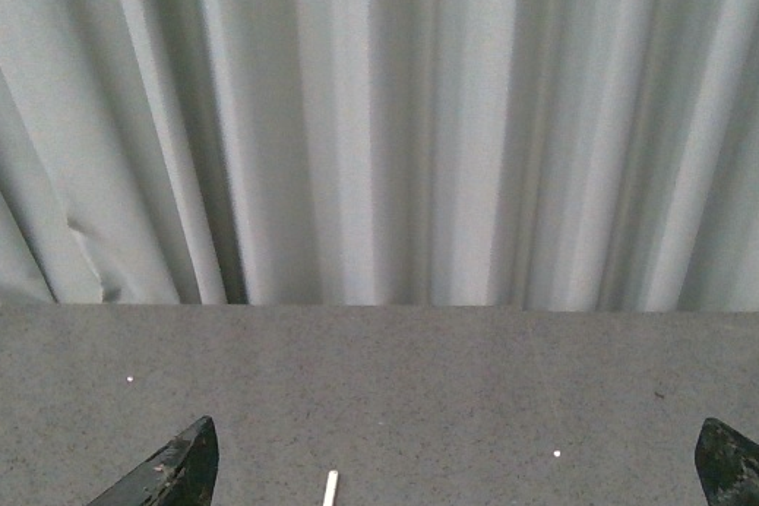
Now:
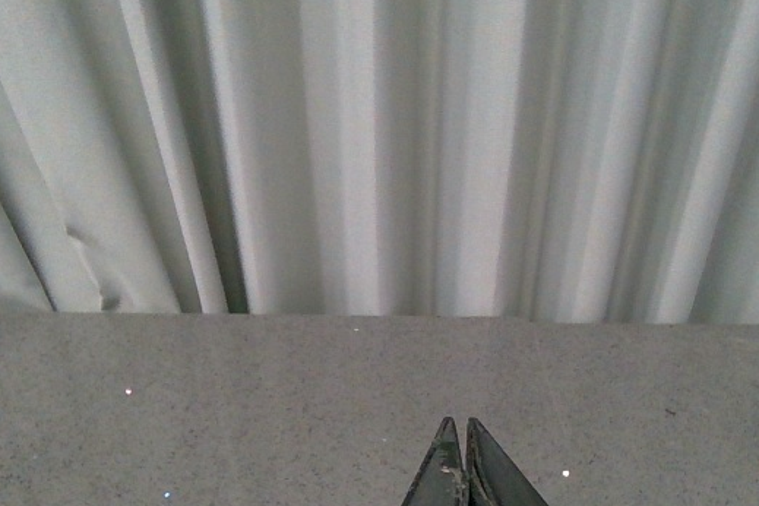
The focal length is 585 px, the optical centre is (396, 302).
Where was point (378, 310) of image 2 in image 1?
[374, 300]
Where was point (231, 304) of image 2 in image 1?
[230, 295]
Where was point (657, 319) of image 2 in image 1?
[647, 307]
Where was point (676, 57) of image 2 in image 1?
[663, 50]
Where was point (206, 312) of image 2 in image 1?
[206, 302]
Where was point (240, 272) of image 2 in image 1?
[238, 264]
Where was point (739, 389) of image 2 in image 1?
[726, 373]
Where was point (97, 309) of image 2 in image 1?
[98, 300]
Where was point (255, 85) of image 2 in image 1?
[252, 79]
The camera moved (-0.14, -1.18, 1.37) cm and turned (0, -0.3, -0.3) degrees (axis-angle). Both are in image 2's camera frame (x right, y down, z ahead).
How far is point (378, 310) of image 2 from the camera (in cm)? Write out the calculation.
Match in image 1: (374, 300)
Lens distortion: small
With the camera's turn undone = (374, 300) rotated by (0, 0.3, 0.3) degrees = (377, 300)
Shift in y = 300 − 310 = -10 px
Pixels from centre = 300 − 302 = -2 px
Depth = (focal length × move down − pixels from centre × move ahead) / shift = (585 × (-1.18) − (-2) × 1.37) / (-10) = (-690.3 − (-2.74)) / (-10) = -687.56 / (-10) = 68.8 cm
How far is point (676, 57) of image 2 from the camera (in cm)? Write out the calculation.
Match in image 1: (663, 50)
Lens distortion: small
With the camera's turn undone = (663, 50) rotated by (0, 0.3, 0.3) degrees = (668, 51)
Shift in x = 668 − 676 = -8 px, too small to triangulate
Depth ≈ 55.5 cm
